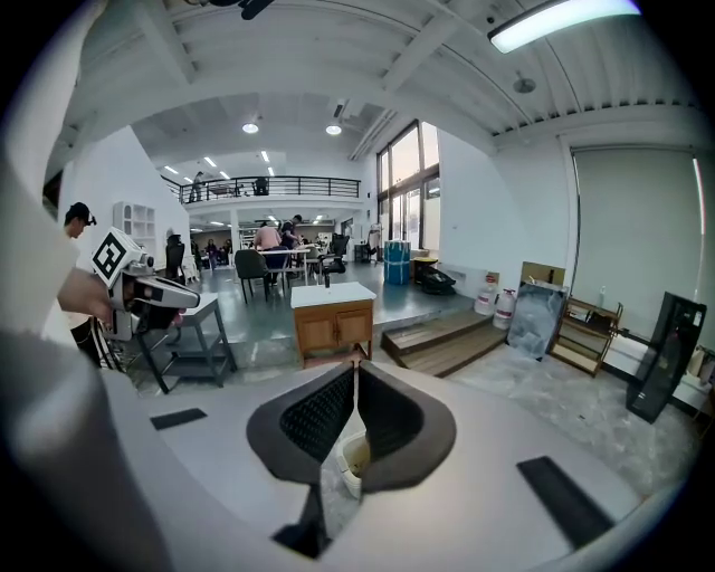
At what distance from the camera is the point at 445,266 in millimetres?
2995

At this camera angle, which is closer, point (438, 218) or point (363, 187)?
point (438, 218)

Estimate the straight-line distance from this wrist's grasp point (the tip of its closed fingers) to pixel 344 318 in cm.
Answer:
111.1

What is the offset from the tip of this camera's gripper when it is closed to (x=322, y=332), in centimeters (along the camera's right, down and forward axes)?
(-24.4, 29.9, 105.8)

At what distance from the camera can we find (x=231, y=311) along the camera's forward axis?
201.8 cm

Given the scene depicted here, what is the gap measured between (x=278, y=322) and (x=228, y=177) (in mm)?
7993

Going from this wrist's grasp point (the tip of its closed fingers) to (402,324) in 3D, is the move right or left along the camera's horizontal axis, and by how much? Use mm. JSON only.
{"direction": "right", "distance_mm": 525}

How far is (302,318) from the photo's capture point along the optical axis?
3.593 ft

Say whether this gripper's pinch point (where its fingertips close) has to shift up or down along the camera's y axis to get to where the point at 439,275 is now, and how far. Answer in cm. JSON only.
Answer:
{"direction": "up", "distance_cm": 18.4}

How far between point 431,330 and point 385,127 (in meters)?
5.848

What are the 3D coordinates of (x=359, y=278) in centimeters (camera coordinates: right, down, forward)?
(3.4, -9.7, 389.4)

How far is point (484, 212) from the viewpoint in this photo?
225.0cm

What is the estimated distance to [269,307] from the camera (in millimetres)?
2188

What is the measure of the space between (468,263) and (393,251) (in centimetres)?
141.3

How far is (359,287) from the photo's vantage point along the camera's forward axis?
1.437 metres

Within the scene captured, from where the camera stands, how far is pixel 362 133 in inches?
204.06

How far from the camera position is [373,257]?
661.7 centimetres

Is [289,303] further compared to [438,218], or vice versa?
[438,218]

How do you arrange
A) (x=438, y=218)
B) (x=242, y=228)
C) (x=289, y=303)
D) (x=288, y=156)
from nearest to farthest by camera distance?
1. (x=289, y=303)
2. (x=438, y=218)
3. (x=288, y=156)
4. (x=242, y=228)

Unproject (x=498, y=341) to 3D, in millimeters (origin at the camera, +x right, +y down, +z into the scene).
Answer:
(1676, 694, 1613)

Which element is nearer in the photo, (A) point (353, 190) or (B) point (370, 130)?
(B) point (370, 130)

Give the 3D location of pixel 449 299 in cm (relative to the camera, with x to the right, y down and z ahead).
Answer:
(145.0, 26.9, 247.6)

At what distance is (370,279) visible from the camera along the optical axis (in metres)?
3.833

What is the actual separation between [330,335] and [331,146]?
7.640 m

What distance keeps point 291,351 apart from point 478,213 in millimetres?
3317

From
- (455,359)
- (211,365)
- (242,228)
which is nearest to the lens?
(211,365)

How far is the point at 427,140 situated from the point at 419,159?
1.823 ft
